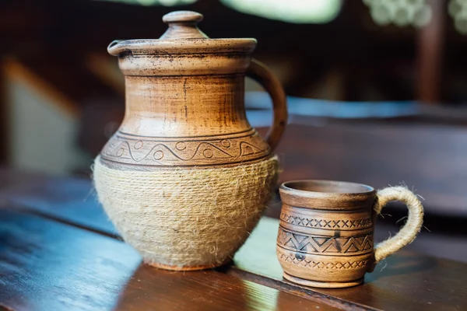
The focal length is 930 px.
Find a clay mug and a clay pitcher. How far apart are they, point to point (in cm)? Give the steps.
Clay mug: pixel (337, 231), depth ≈ 82.3 cm
Clay pitcher: pixel (189, 146), depth ≈ 85.1 cm
Offset in the image plane ≈ 15.2 cm
Depth offset = 85.1 - 82.3 = 2.8 cm
Total distance = √(offset in the image plane² + depth offset²) = √(15.2² + 2.8²) = 15.5 cm
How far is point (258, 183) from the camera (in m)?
0.877
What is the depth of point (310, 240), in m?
0.831
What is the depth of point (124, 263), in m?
0.922
